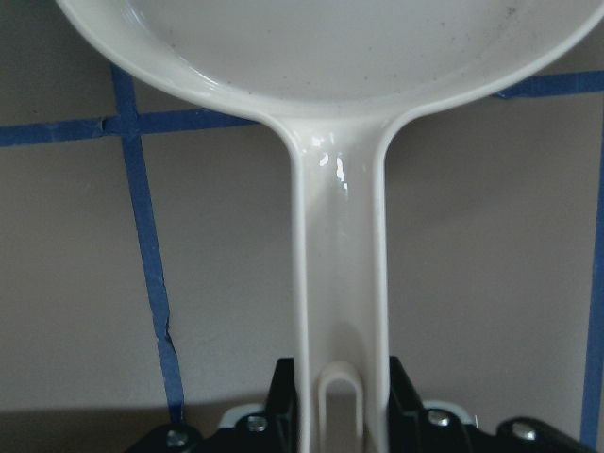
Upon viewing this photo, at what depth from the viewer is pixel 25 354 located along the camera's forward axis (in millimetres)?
249

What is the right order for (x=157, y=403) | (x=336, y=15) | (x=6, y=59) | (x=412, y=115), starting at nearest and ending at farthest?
(x=412, y=115) < (x=336, y=15) < (x=6, y=59) < (x=157, y=403)

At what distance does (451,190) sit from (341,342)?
121 mm

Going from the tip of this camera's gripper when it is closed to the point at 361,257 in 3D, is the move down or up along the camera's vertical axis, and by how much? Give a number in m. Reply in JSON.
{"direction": "up", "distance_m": 0.048}

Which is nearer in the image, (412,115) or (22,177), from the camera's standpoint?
(412,115)

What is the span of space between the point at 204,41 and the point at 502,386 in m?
0.239

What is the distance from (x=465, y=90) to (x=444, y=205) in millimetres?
89

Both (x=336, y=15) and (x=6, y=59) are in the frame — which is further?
(x=6, y=59)

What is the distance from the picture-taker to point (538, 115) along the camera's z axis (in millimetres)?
216

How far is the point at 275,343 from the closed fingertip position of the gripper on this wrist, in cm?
9.0

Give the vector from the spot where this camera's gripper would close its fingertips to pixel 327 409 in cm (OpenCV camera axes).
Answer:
(-0.1, 2.7, 4.2)

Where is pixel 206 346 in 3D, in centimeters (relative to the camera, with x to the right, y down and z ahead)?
(-5.5, 6.7, 24.6)

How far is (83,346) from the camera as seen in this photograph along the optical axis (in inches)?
9.74

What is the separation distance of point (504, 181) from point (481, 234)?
0.096ft

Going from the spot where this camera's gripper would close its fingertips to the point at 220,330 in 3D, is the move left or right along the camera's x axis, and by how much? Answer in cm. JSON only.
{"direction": "left", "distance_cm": 5.8}

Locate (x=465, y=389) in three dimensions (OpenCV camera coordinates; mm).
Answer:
(92, 93, 250)

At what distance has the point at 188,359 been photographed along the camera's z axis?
0.814 feet

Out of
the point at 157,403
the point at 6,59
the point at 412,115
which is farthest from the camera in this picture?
the point at 157,403

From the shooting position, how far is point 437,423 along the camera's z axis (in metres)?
0.109

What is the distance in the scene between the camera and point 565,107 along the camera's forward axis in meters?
0.215

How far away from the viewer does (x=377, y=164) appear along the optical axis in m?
0.140

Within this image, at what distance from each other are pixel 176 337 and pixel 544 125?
22.3cm

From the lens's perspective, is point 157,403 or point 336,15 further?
point 157,403

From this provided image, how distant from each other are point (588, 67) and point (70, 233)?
0.274 meters

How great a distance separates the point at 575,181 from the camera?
0.731ft

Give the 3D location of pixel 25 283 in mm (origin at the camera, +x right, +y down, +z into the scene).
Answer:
(-152, 31, 239)

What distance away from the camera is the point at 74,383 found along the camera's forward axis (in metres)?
0.253
